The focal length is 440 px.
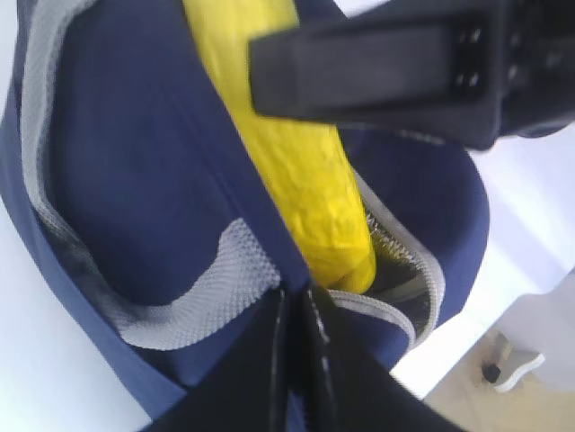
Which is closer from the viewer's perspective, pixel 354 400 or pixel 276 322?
pixel 354 400

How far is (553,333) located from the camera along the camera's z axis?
1.304m

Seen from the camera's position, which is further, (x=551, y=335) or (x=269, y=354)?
(x=551, y=335)

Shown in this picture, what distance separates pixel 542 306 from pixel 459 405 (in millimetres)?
396

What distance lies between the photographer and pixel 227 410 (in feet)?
0.214

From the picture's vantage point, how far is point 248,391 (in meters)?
0.071

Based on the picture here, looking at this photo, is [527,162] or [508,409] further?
[508,409]

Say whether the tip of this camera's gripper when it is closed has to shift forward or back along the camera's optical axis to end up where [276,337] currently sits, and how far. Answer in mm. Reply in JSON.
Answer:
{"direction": "back", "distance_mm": 31}

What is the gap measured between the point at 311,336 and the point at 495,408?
5.311 ft

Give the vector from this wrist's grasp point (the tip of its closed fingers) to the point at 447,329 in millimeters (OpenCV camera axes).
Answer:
(154, 90, 315)

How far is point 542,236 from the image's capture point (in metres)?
0.532

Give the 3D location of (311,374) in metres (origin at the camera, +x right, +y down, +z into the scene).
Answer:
(0.005, 0.034, 0.087)

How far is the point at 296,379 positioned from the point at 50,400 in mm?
253

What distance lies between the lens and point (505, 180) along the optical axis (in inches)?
20.94

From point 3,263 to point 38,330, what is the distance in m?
0.050

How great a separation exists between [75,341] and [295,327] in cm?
25.0

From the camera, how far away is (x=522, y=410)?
146.9 cm

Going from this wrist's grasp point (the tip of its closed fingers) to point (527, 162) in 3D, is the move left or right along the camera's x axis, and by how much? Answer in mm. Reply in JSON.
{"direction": "right", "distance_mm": 299}

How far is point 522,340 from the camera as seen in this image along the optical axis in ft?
4.641

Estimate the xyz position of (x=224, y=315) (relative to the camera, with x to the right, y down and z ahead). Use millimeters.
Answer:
(-18, 33, 127)

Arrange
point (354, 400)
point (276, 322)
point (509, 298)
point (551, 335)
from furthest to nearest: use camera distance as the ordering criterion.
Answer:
point (551, 335)
point (509, 298)
point (276, 322)
point (354, 400)

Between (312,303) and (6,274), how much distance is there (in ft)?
0.887

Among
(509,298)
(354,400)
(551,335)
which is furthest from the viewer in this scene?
(551,335)

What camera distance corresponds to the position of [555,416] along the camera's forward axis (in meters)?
1.522

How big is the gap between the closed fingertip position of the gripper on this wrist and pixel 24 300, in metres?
0.249

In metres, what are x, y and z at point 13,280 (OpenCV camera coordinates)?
(-0.181, 0.052, 0.294)

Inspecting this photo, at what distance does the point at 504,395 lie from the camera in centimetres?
145.3
